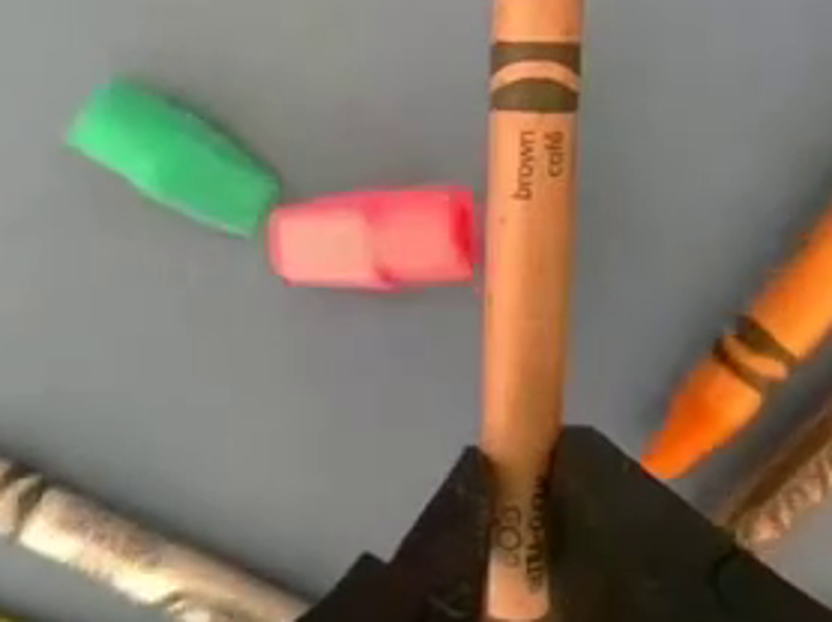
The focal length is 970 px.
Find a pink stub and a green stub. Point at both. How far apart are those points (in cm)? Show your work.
Pink stub: pixel (381, 240), depth: about 11.5 cm
Green stub: pixel (142, 133), depth: about 11.2 cm
Difference in the image plane: about 3.0 cm
Depth difference = 11.5 - 11.2 = 0.3 cm
Total distance = sqrt(difference in the image plane^2 + depth difference^2) = sqrt(3.0^2 + 0.3^2) = 3.0 cm
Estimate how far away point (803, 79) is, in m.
0.115
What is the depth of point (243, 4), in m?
0.117
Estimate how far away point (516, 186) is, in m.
0.090
